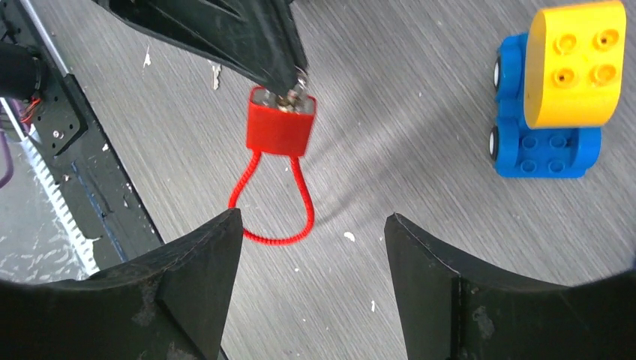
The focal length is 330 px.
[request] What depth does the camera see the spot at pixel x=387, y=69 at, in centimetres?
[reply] 26.2cm
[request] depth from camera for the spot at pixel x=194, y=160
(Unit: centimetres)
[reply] 33.5cm
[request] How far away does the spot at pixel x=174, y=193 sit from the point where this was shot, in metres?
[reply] 0.347m
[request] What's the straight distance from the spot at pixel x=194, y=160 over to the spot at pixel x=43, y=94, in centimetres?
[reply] 23.0cm
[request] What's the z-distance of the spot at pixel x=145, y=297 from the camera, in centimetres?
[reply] 6.7cm
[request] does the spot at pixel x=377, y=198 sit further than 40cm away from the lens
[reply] no
